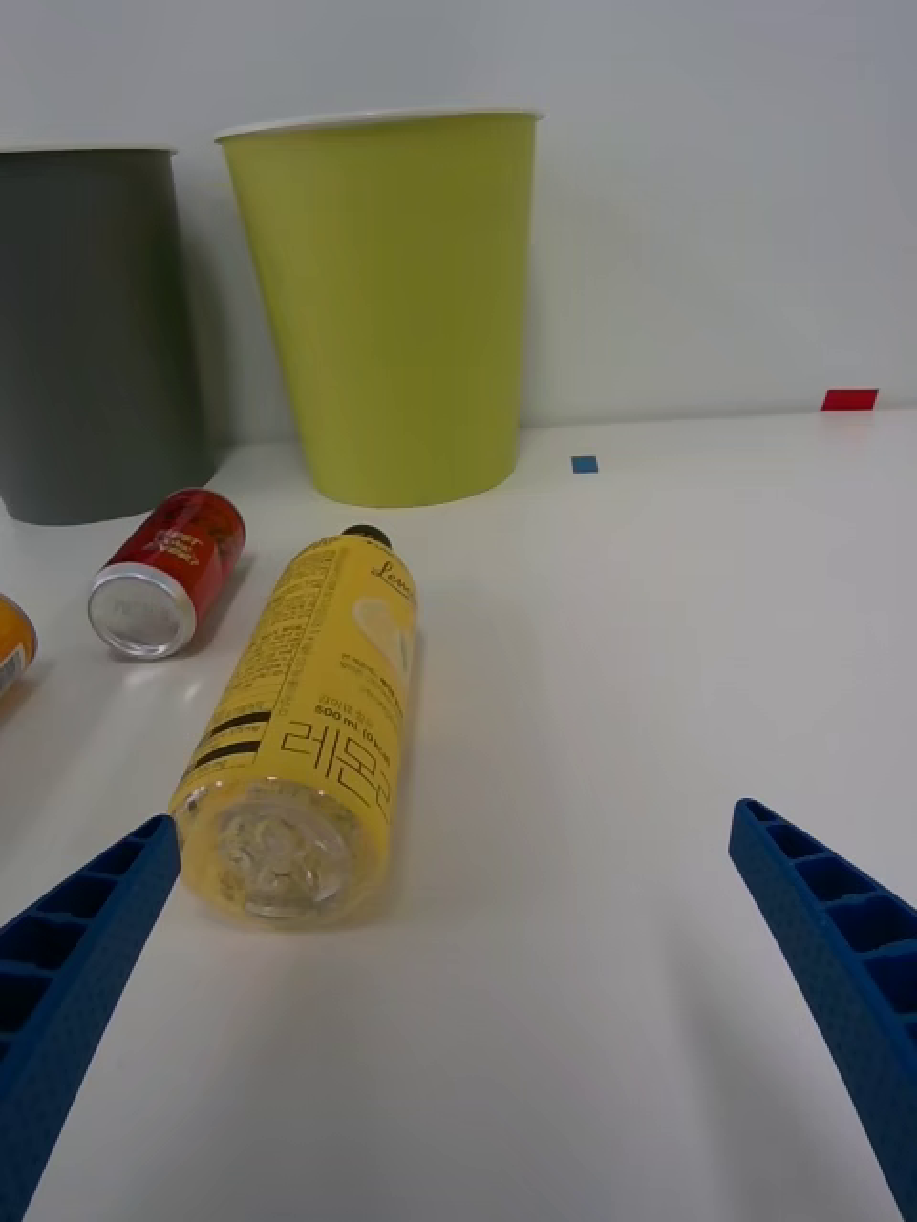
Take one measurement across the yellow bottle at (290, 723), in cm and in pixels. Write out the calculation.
Real span ~ 5.9 cm
Opposite edges: (212, 714), (400, 736)
Apparent span = sqrt((400 - 212)**2 + (736 - 714)**2) = 189 px
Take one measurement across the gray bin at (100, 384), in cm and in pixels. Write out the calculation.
Real span ~ 23.2 cm
Opposite edges: (99, 150), (107, 516)
Apparent span = sqrt((107 - 99)**2 + (516 - 150)**2) = 366 px
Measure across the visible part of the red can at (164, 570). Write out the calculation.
Real span ~ 5.1 cm
Opposite edges: (125, 544), (212, 602)
Apparent span = sqrt((212 - 125)**2 + (602 - 544)**2) = 105 px
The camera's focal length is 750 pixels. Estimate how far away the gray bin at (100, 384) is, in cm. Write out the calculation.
Distance = focal length * real span / apparent span = 750 * 23.2 / 366 = 47.5 cm
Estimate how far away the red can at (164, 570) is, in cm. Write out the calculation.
Distance = focal length * real span / apparent span = 750 * 5.1 / 105 = 36.4 cm
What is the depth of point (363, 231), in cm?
42.6
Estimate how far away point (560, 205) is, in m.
0.57
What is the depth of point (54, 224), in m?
0.43
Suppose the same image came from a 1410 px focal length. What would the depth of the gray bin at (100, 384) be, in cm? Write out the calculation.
Distance = focal length * real span / apparent span = 1410 * 23.2 / 366 = 89.4 cm
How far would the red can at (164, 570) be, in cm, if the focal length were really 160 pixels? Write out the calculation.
Distance = focal length * real span / apparent span = 160 * 5.1 / 105 = 7.8 cm
